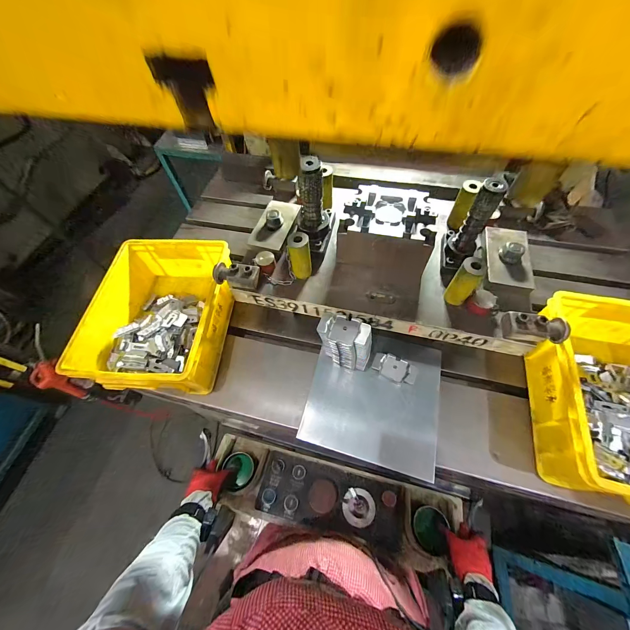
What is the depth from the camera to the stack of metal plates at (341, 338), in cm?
54.8
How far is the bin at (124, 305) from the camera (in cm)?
63.5
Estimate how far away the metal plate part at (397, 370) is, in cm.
59.9
